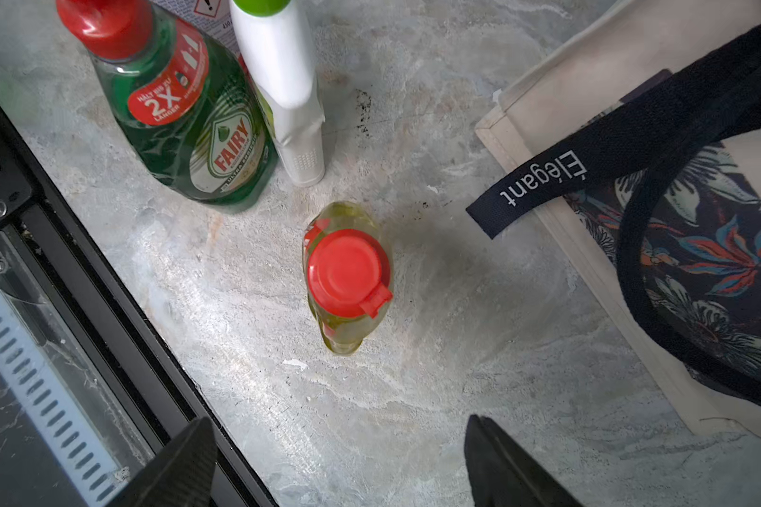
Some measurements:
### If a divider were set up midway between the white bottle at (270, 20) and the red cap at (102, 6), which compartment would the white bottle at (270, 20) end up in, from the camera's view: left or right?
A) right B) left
A) right

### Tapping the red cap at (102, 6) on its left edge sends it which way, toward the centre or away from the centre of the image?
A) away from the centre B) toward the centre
B) toward the centre

